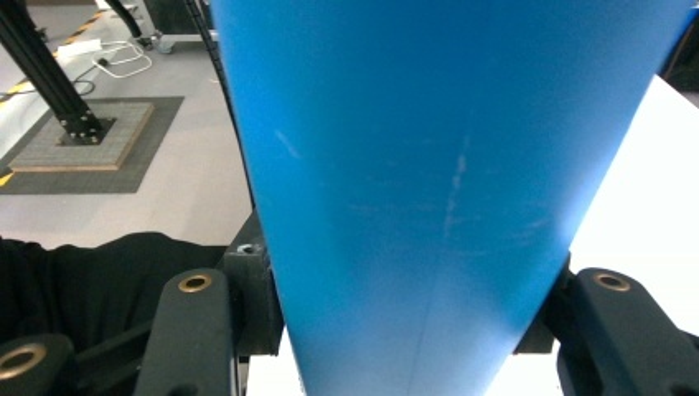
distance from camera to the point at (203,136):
5.2 ft
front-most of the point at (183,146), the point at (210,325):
the point at (210,325)
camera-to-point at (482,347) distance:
0.2 ft
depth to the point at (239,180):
4.5 ft
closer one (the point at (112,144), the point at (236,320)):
the point at (236,320)
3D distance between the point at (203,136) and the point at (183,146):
0.3 ft
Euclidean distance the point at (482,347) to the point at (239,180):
4.6 ft
